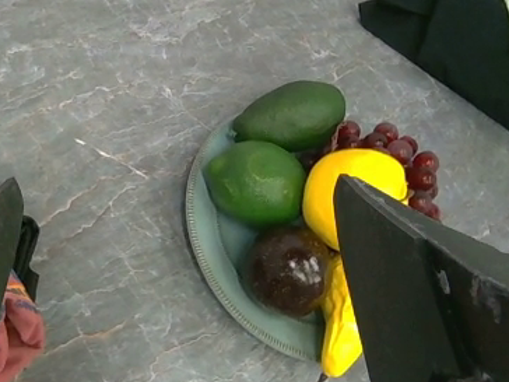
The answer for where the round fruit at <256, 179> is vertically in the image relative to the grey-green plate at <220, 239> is up.
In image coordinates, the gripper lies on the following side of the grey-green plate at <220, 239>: left.
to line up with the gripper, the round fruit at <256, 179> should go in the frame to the left.
